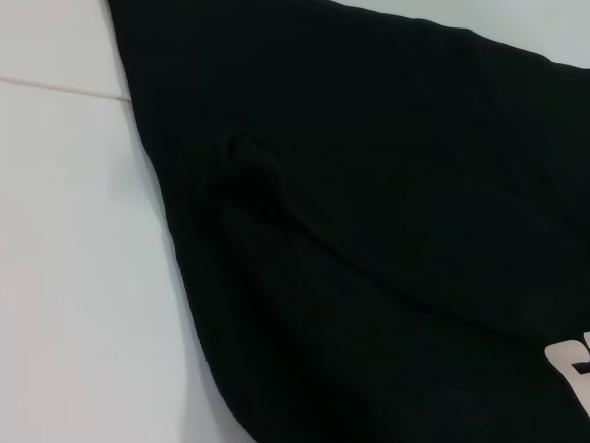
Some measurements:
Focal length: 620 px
range to the point at (407,404):
9.8 in
the point at (138,209) distance from viewpoint:
10.6 in
the point at (516,15) → the point at (297,295) length:
21.0 in
camera-to-point at (219,383) distance:
9.0 in
depth to the point at (297,295):
10.2 in
